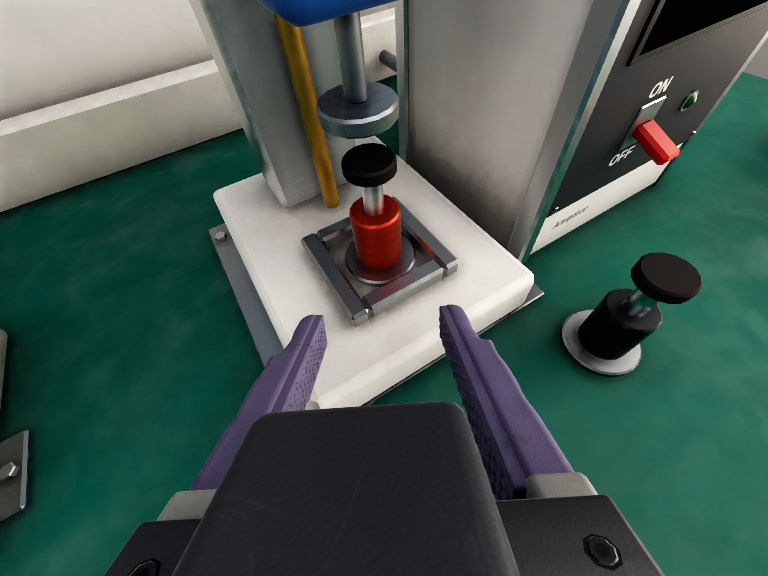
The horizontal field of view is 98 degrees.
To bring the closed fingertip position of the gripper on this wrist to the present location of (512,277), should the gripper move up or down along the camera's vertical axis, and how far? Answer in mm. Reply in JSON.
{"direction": "up", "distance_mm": 25}

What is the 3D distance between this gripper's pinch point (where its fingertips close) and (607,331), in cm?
13.3

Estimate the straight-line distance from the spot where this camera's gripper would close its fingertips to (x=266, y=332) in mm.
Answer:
114

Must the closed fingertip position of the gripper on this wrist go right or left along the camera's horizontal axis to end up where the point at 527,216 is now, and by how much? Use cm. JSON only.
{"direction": "right", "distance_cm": 10.0}

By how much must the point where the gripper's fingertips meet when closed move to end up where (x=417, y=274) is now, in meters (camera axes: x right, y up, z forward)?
(0.021, 0.027, 0.036)

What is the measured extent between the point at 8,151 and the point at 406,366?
0.434 m

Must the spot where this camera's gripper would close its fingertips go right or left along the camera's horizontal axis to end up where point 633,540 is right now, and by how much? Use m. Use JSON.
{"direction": "right", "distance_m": 0.037}

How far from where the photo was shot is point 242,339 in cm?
24.5

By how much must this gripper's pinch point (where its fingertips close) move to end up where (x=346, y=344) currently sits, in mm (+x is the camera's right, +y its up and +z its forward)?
(-21, -14, 25)

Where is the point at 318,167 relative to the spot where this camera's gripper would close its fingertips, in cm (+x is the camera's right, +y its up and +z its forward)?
(-4.5, 10.2, 6.4)

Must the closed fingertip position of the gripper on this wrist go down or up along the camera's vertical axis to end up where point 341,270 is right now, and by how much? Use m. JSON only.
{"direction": "up", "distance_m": 0.030}

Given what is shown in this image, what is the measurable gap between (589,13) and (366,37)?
1.175 feet

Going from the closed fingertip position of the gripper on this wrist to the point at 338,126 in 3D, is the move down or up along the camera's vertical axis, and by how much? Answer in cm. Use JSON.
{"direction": "up", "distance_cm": 8.4}

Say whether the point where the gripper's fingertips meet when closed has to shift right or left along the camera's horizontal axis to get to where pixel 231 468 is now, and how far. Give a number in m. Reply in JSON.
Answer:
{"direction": "left", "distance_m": 0.017}

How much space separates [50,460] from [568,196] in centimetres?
37.0

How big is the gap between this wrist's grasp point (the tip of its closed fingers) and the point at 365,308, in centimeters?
2.8

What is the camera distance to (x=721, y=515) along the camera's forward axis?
0.168 m

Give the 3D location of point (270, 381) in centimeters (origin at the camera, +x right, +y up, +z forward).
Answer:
(-3.8, -3.1, 11.2)

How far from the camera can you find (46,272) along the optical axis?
0.298 meters

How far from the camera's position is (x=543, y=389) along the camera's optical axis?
0.210m
